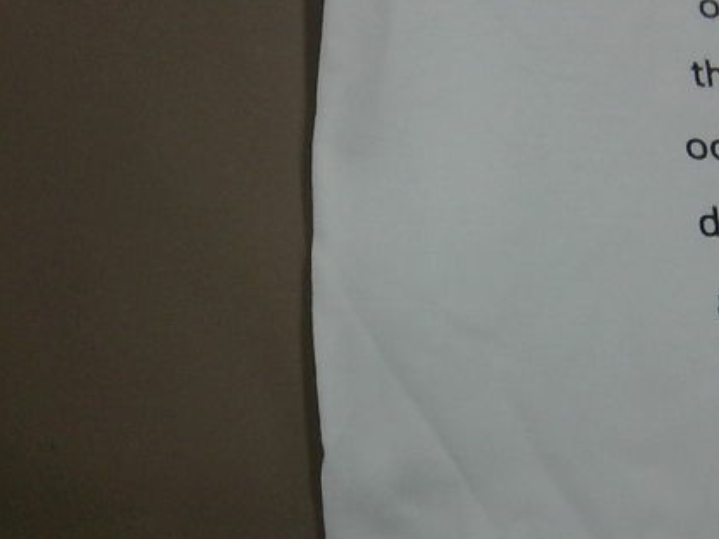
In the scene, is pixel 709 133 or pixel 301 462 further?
pixel 709 133

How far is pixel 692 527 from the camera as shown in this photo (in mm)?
200

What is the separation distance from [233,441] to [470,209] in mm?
83

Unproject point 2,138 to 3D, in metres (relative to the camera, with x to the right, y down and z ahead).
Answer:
(-0.087, -0.032, 0.197)

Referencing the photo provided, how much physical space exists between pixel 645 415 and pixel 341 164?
0.332 feet

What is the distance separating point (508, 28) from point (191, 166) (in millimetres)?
95

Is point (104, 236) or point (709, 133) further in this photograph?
point (709, 133)

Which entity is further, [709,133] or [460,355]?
[709,133]

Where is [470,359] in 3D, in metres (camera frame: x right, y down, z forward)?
(0.028, 0.022, 0.201)

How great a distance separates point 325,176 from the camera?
0.672 ft

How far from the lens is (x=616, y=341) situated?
8.16 inches

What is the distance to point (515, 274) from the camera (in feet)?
0.68

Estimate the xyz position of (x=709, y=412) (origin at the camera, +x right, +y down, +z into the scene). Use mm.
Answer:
(91, 37, 207)

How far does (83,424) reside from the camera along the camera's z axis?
0.19 metres

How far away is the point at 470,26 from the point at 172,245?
0.330ft

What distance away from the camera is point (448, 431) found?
19.7 cm

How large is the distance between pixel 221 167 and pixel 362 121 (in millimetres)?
38

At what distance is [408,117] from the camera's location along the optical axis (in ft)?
0.69

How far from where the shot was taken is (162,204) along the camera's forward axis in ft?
0.66

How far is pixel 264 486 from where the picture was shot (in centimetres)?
19.0
